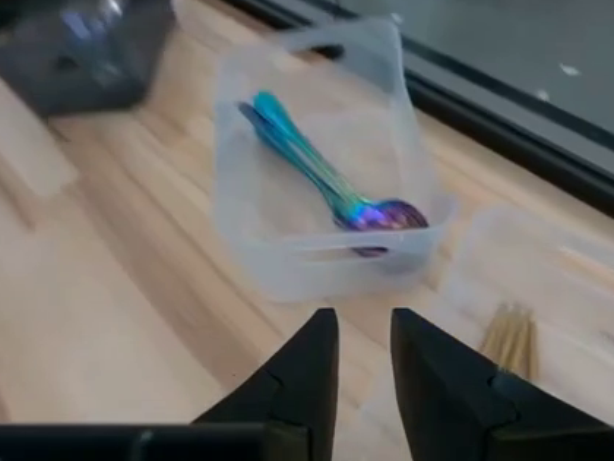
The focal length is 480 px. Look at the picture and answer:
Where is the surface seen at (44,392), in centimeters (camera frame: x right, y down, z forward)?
(-17.1, 10.6, 31.2)

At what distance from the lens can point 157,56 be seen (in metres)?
0.51

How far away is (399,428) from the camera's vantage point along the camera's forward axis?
27.0 cm

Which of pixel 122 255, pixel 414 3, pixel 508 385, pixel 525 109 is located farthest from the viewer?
pixel 414 3

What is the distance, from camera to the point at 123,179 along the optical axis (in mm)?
420

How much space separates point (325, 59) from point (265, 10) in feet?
0.32

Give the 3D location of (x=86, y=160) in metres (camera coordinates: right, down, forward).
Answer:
(-0.199, -0.063, 0.440)

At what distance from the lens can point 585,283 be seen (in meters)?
0.30

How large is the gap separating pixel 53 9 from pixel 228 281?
419 mm

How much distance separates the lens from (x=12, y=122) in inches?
19.18

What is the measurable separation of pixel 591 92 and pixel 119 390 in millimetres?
1499

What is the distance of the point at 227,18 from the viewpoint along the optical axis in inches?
21.73

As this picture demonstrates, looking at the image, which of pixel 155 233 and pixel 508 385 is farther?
pixel 155 233

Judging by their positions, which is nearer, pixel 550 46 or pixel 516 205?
pixel 516 205

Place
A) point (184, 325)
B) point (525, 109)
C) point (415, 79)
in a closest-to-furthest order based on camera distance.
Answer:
point (184, 325)
point (415, 79)
point (525, 109)

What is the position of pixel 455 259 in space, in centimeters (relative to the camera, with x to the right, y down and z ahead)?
(10.4, 2.1, 32.9)

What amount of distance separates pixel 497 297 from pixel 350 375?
11.1 centimetres

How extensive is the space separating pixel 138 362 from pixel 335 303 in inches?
5.38

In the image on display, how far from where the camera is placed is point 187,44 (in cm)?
53.0

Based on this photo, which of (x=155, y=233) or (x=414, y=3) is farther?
(x=414, y=3)

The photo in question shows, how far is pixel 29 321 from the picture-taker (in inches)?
13.64

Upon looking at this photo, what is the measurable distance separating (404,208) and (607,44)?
1.54 meters

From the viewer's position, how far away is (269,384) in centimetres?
6.9
